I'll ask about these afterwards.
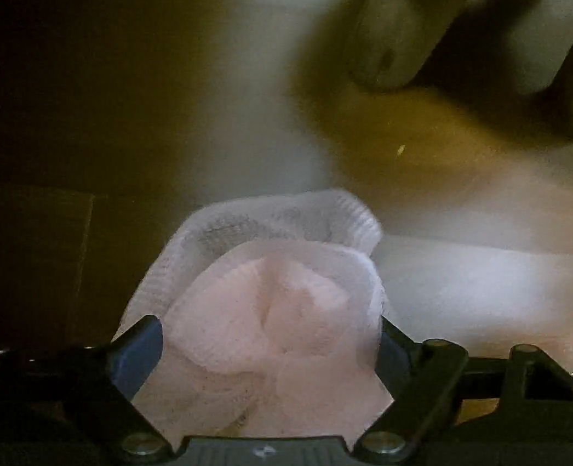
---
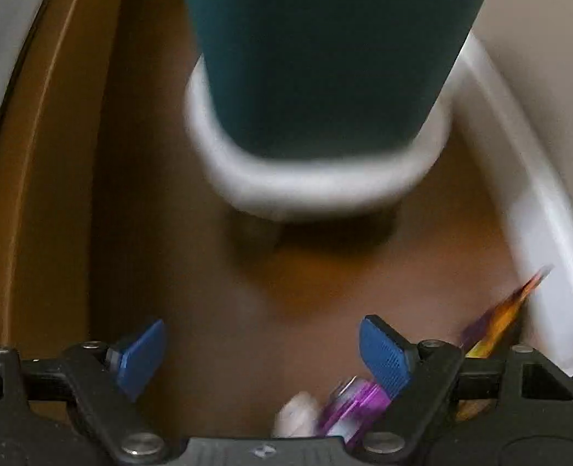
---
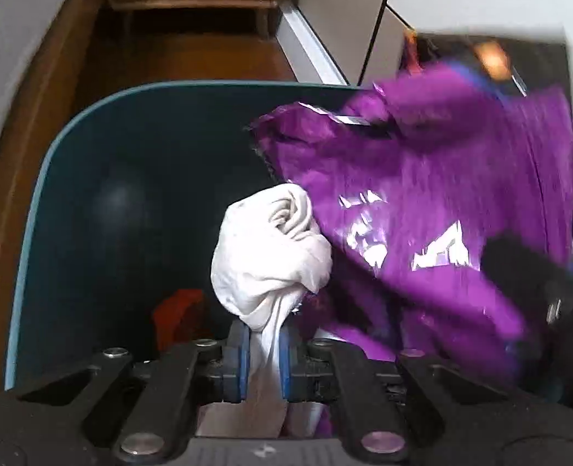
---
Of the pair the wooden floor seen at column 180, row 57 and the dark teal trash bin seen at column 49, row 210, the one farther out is the wooden floor.
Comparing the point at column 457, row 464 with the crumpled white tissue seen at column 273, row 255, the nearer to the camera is the point at column 457, row 464.
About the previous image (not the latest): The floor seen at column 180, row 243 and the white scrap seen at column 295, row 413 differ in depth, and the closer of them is the white scrap.
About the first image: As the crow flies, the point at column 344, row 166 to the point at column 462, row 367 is 17 cm.
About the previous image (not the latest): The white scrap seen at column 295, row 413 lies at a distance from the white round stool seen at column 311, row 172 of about 25 cm.
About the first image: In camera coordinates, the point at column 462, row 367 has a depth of 9 cm.
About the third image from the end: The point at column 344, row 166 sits 24 cm from the camera.
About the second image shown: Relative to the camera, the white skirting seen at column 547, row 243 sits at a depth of 45 cm.
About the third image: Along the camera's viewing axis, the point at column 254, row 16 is 110 cm out.
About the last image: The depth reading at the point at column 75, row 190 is 16 cm.
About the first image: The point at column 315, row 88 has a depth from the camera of 25 cm.
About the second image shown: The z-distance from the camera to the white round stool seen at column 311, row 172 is 33 cm.
